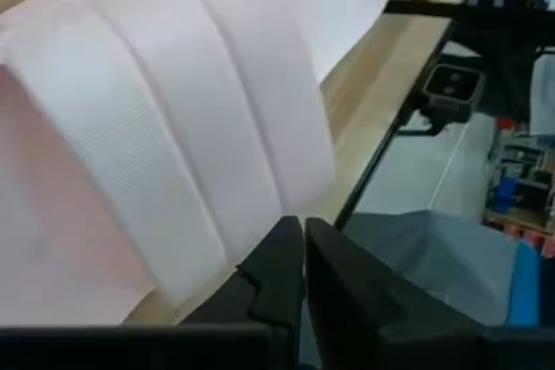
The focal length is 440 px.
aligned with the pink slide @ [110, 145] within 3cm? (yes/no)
No

